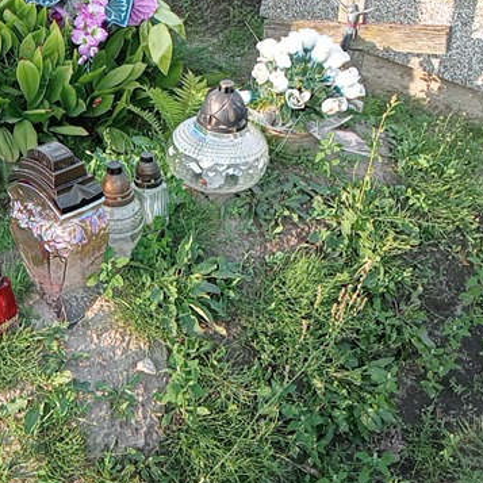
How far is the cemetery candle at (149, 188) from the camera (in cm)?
160.3
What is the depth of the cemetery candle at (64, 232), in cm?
133.6
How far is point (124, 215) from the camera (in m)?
1.460
